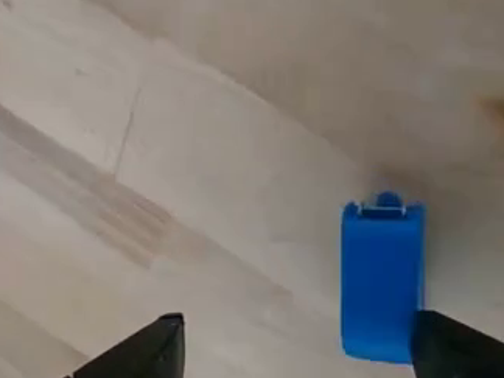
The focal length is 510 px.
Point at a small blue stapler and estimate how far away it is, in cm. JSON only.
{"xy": [381, 279], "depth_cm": 11.1}
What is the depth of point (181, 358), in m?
0.10
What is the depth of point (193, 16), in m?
0.11
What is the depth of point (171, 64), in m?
0.12
